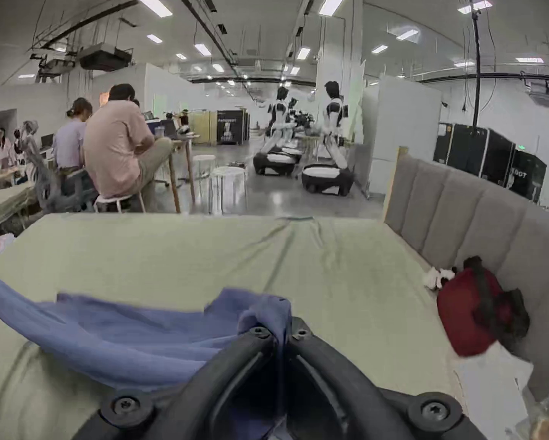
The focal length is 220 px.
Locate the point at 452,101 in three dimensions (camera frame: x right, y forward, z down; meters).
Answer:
(5.470, 4.556, -3.740)

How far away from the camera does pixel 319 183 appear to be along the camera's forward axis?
9.007 ft

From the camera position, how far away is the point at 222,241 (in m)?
0.730

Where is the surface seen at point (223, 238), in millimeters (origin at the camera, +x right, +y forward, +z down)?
(-180, 747, 66)

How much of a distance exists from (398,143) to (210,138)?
5.666 metres

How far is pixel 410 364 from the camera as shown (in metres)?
0.318

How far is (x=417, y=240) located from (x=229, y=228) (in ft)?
2.340

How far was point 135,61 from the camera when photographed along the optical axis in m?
4.597

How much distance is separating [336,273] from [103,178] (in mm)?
1435

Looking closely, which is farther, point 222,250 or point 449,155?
point 449,155

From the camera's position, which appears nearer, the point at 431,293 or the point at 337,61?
the point at 431,293

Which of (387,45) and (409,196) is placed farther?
(387,45)

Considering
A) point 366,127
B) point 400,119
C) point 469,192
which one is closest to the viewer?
point 469,192

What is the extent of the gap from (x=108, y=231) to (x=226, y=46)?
758.8 cm

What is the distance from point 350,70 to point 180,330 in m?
6.057

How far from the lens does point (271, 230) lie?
829mm

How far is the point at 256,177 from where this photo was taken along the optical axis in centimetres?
347.3

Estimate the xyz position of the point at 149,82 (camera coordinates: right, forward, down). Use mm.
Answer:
(-3615, 4787, -3913)

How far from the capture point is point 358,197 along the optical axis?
286.0 centimetres

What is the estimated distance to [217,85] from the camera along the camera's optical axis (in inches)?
248.03

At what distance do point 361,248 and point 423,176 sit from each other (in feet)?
1.157

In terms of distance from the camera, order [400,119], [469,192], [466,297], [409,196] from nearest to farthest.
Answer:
[466,297], [469,192], [409,196], [400,119]

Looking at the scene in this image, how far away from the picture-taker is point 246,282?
0.552 metres
